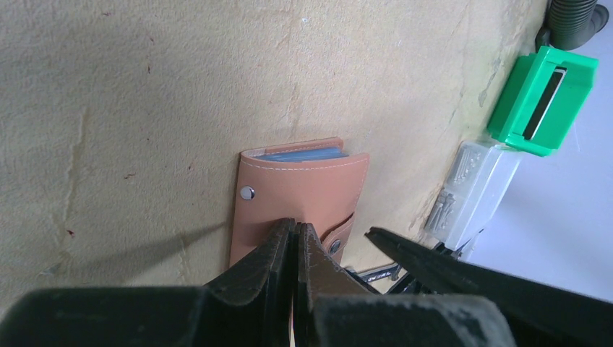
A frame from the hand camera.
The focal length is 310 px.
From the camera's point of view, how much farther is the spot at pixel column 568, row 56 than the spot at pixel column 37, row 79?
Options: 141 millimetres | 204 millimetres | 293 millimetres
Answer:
293 millimetres
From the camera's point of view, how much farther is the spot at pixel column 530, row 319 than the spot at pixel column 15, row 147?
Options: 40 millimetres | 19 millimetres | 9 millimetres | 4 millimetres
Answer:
40 millimetres
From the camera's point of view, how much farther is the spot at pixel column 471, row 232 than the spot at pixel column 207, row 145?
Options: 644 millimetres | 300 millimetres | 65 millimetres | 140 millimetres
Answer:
300 millimetres
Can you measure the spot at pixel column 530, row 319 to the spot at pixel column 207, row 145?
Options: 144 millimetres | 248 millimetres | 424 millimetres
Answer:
144 millimetres
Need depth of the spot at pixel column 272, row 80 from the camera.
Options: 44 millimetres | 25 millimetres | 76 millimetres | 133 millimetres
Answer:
133 millimetres
